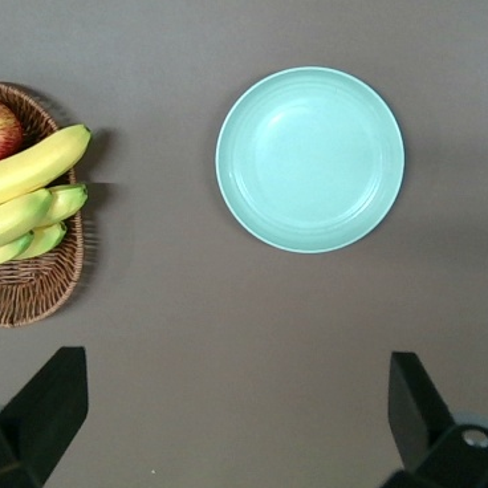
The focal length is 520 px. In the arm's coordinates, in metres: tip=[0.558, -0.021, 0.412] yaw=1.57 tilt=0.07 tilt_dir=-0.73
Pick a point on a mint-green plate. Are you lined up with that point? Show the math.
Mint-green plate: at (310, 143)
Going straight down, the gripper lands at: (279, 191)
Offset right in the picture ≈ 0.036 m
Offset up in the picture ≈ 0.052 m
Picture right, in the arm's axes = (cos(yaw), sin(yaw)) = (cos(1.57), sin(1.57)) = (0.001, 1.000)
Picture up, in the arm's axes = (-sin(yaw), cos(yaw)) = (-1.000, 0.001)
Move = offset right × picture right + offset up × picture up = 0.036 × (0.001, 1.000) + 0.052 × (-1.000, 0.001) = (-0.052, 0.036) m
New position = tip + move = (0.558, -0.021) + (-0.052, 0.036) = (0.506, 0.015) m
Length of the move = √((-0.052)² + 0.036²) = 0.063 m
Lined up (within 0.02 m)? 0.063 ≥ 0.02, so no
